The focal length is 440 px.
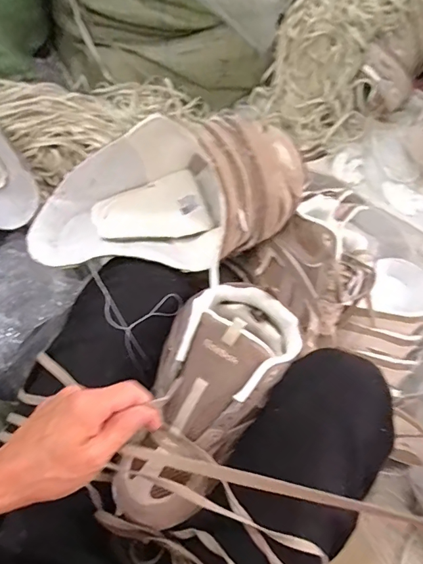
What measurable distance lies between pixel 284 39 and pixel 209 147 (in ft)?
2.242

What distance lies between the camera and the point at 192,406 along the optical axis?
37.7cm

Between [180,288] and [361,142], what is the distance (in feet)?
2.440

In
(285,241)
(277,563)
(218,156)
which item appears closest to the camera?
(277,563)

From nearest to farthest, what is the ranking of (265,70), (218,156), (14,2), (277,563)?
(277,563) → (218,156) → (14,2) → (265,70)

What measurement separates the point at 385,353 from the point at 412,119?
65.0 cm

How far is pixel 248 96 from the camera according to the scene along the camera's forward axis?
1.023 m

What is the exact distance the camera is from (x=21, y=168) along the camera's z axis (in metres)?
0.730

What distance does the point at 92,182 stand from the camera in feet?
1.639

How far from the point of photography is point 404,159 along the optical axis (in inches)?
39.18

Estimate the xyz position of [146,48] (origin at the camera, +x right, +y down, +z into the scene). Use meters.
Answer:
(-0.138, -0.488, 0.957)

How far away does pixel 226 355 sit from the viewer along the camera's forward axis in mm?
376

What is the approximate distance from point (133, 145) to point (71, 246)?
130 millimetres

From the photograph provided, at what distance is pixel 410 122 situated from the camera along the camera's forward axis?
1.001 metres

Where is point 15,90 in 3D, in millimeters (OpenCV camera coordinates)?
(-381, -369, 869)

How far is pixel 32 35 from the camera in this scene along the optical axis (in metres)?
0.965

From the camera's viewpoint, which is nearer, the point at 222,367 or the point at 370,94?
the point at 222,367

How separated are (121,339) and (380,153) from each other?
827 millimetres

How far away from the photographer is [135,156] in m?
0.491

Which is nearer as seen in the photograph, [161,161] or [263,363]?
[263,363]

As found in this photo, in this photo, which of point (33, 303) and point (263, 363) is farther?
point (33, 303)

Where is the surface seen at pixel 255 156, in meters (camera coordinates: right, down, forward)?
(0.046, -0.129, 0.469)

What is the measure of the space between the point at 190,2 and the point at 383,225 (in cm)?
56.4
